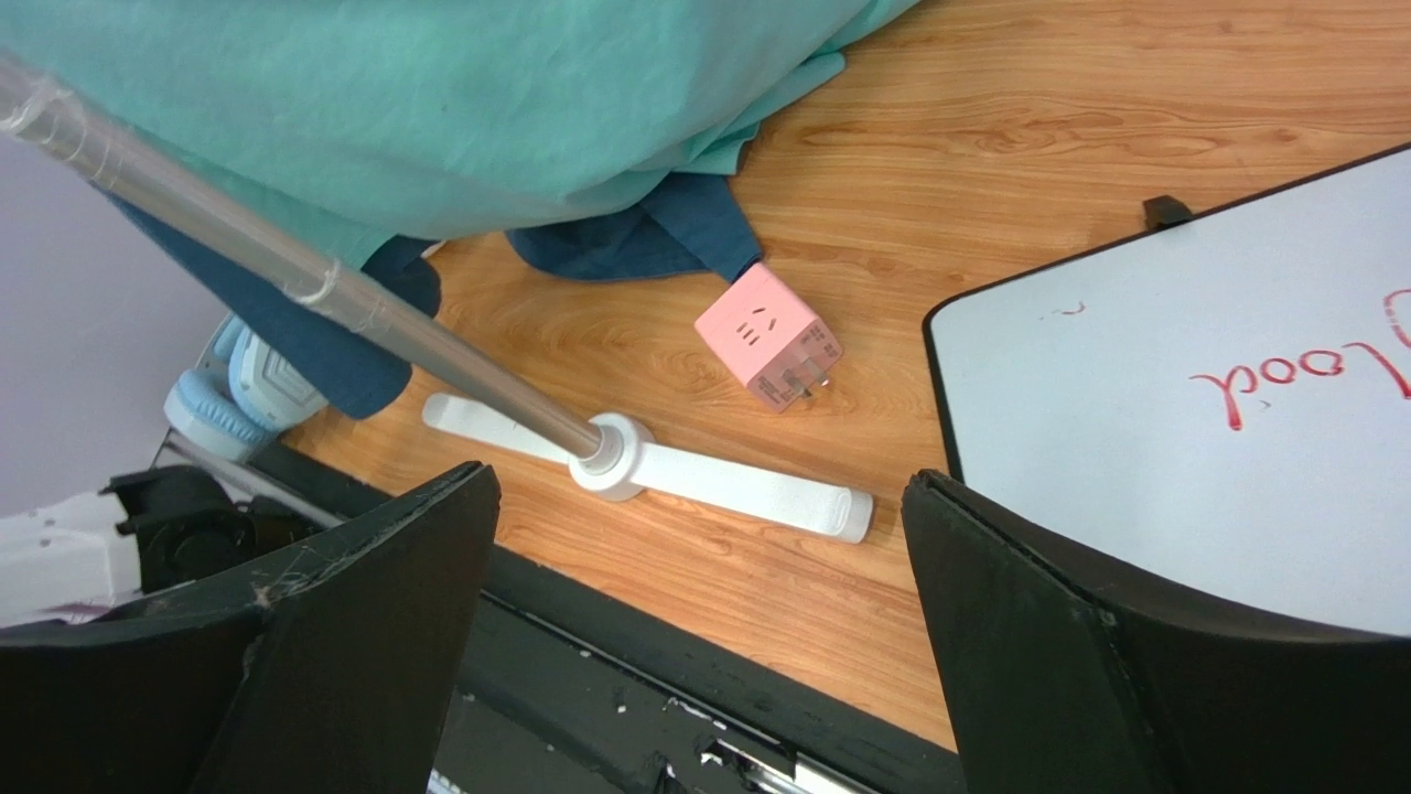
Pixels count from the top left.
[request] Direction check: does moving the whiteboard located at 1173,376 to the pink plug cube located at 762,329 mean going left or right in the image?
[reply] left
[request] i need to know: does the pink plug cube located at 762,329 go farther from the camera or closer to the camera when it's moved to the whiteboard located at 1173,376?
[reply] closer
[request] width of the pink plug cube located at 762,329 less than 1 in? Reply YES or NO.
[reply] NO
